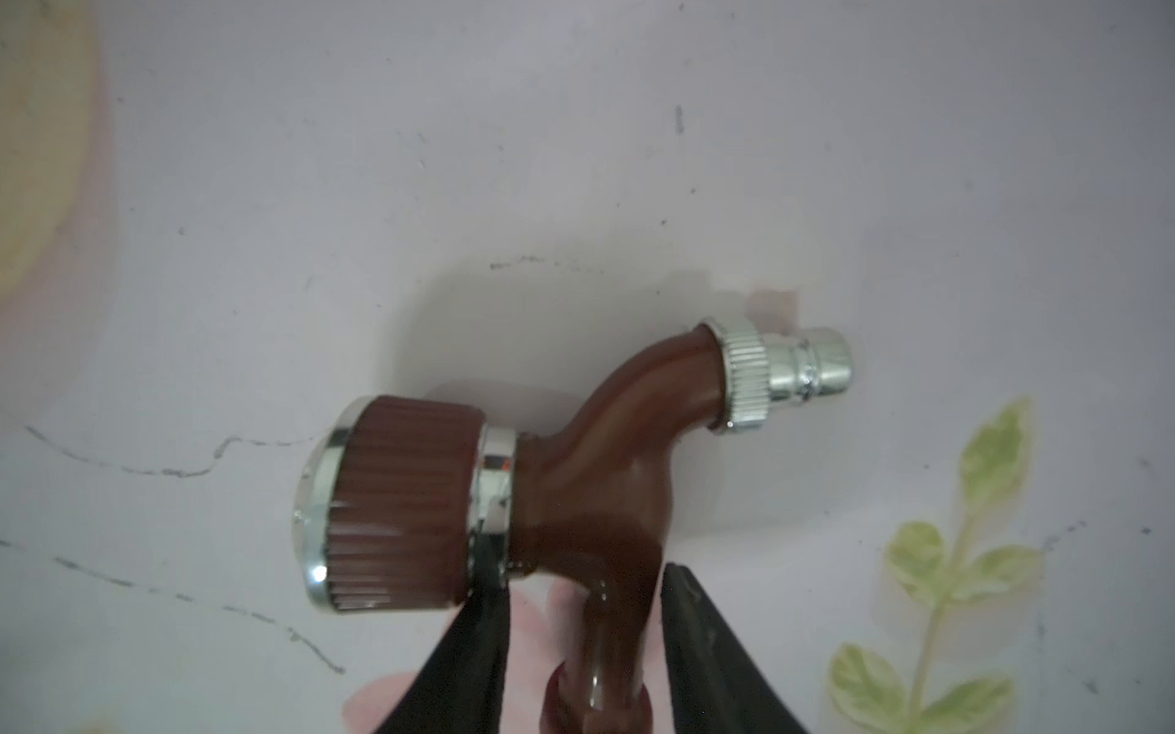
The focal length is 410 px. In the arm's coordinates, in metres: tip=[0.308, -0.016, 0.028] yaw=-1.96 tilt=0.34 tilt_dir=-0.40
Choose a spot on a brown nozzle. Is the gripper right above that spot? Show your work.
Brown nozzle: at (571, 470)
Where the gripper would land: (584, 592)
Offset right in the picture ≈ -0.003 m
Offset up in the picture ≈ 0.032 m
Picture right, in the arm's axes = (cos(yaw), sin(yaw)) = (cos(-1.96), sin(-1.96)) = (-0.379, -0.925)
Picture up, in the arm's axes = (-sin(yaw), cos(yaw)) = (0.925, -0.379)
Move = offset right × picture right + offset up × picture up = -0.003 × (-0.379, -0.925) + 0.032 × (0.925, -0.379) = (0.031, -0.009) m
New position = tip + move = (0.308, -0.016) + (0.031, -0.009) = (0.339, -0.025) m
Distance to move = √(0.031² + (-0.009)²) = 0.032 m
Lined up (within 0.02 m)? 0.032 ≥ 0.02, so no
